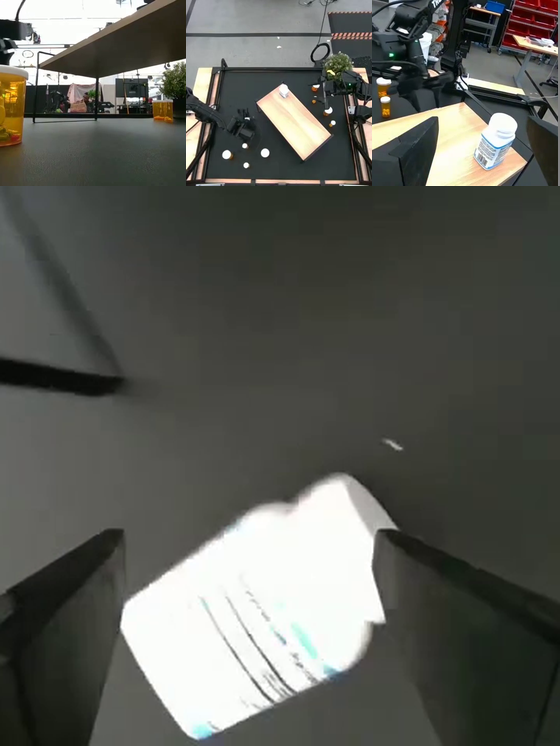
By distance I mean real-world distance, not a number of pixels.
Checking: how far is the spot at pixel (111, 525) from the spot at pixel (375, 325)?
123 millimeters
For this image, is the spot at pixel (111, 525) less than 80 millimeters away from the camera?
no
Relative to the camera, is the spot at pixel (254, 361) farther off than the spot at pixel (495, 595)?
yes
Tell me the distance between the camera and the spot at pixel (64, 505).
201 millimeters
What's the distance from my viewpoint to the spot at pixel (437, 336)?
158 millimeters
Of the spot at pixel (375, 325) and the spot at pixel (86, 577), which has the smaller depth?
the spot at pixel (86, 577)
